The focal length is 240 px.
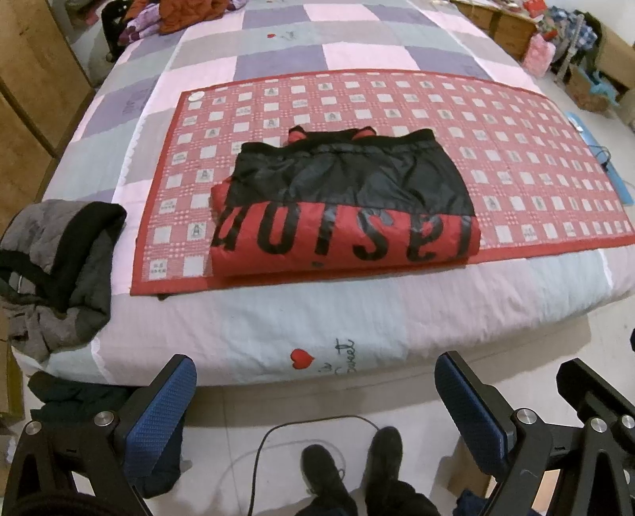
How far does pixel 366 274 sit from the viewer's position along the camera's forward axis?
16.40 inches

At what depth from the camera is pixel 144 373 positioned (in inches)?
14.06

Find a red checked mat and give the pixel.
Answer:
(516, 159)
